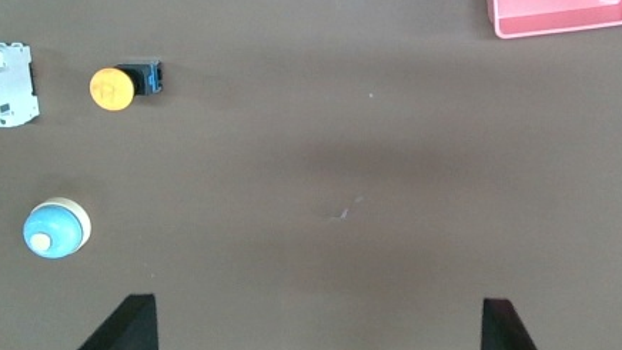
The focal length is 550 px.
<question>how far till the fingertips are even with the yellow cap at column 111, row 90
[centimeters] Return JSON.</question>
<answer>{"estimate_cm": 33.0}</answer>
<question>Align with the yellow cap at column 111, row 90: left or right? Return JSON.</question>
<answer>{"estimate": "left"}</answer>
